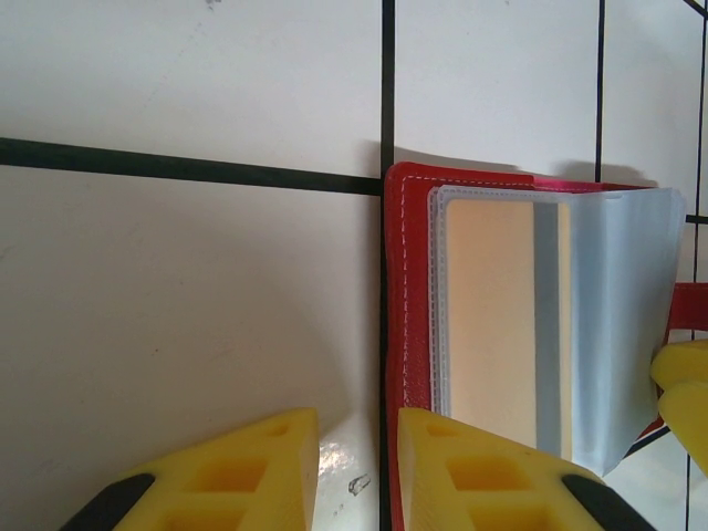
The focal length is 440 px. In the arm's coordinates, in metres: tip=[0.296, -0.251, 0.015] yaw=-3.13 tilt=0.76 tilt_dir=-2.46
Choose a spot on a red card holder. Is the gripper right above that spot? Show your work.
Red card holder: at (409, 183)
Spot straight below the gripper: (340, 418)
Gap right in the picture ≈ 0.015 m
Gap up in the picture ≈ 0.053 m
Picture right, in the arm's axes = (cos(yaw), sin(yaw)) = (cos(-3.13), sin(-3.13)) = (-1.000, -0.012)
Picture up, in the arm's axes = (-sin(yaw), cos(yaw)) = (0.012, -1.000)
Move = gap right · picture right + gap up · picture up = 0.015 · (-1.000, -0.012) + 0.053 · (0.012, -1.000) = (-0.014, -0.053) m
Goal = tip + move = (0.296, -0.251) + (-0.014, -0.053) = (0.282, -0.304) m
Distance to move = √((-0.014)² + (-0.053)²) = 0.055 m
Lined up (within 0.02 m)? 0.055 ≥ 0.02, so no
